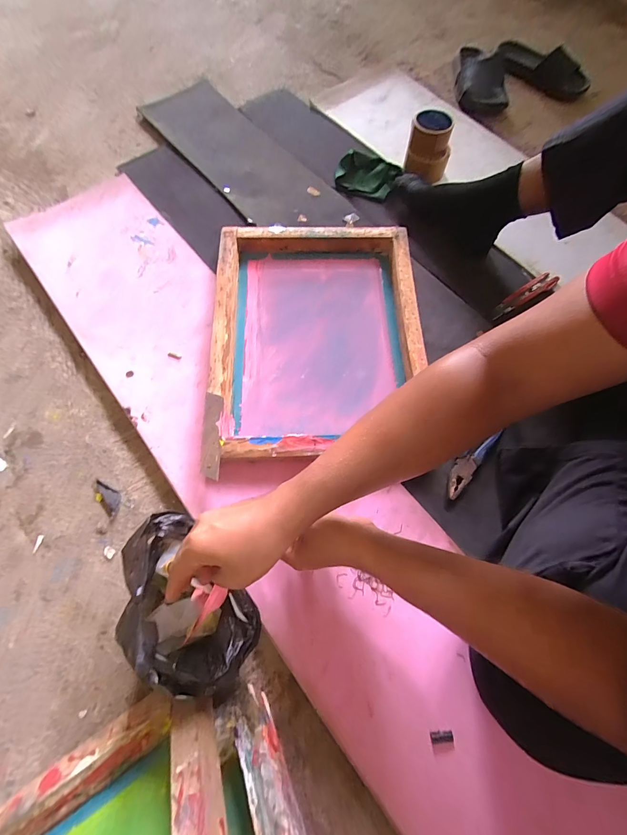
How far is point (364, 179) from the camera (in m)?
0.743
